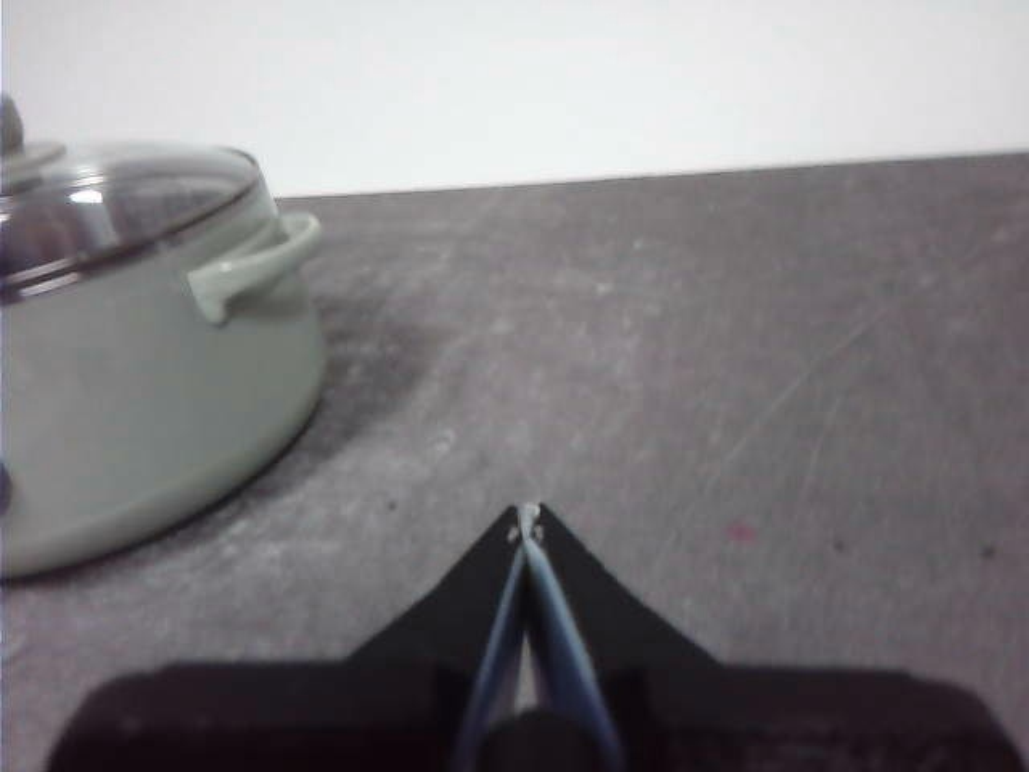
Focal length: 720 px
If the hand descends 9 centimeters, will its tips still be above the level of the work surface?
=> yes
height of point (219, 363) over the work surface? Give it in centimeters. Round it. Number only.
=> 8
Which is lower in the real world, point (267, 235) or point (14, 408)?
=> point (14, 408)
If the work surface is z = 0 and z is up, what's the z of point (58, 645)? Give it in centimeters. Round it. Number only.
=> 0
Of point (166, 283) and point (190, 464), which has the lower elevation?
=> point (190, 464)
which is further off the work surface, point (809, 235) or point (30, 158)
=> point (30, 158)
